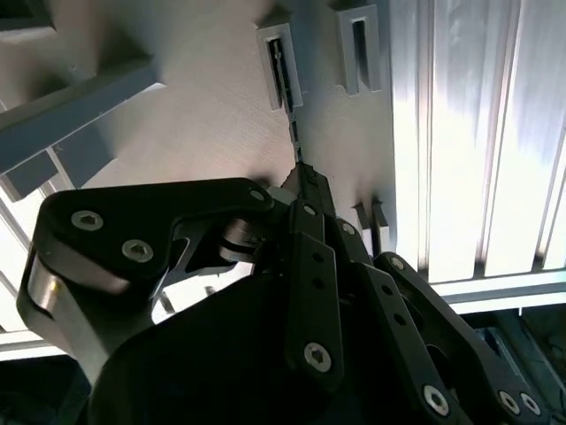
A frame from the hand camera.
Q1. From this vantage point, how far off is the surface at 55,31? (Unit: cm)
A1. 16.9 cm.

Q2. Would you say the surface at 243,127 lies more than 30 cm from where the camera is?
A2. no

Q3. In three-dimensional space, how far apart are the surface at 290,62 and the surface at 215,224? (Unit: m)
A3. It's about 0.085 m.

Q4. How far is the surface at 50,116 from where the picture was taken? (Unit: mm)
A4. About 106 mm.

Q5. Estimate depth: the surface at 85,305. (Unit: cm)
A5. The surface at 85,305 sits about 7.2 cm away.

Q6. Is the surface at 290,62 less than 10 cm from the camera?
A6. no

